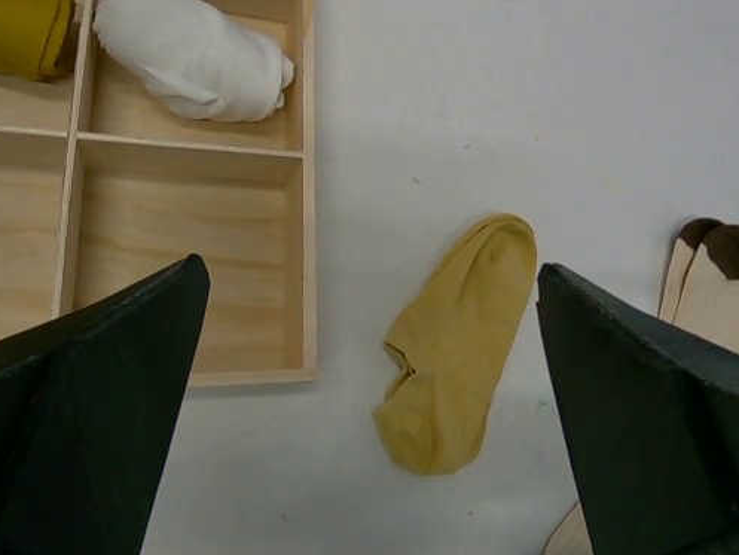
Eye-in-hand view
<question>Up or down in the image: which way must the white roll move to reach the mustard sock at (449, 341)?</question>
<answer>down</answer>
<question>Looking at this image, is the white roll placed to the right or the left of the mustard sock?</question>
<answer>left</answer>
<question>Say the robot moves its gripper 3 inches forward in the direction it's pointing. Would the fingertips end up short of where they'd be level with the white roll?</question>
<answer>yes</answer>
